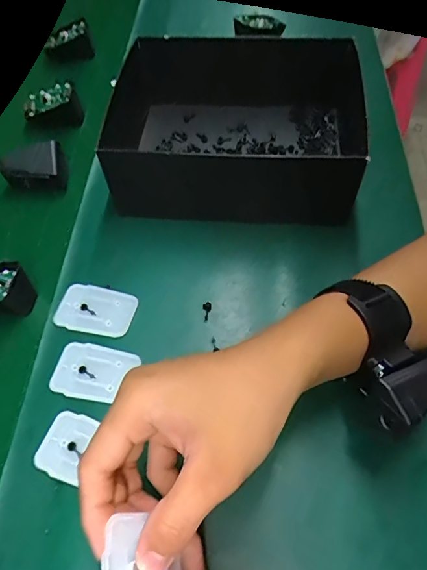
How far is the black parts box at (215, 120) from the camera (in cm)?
43.6
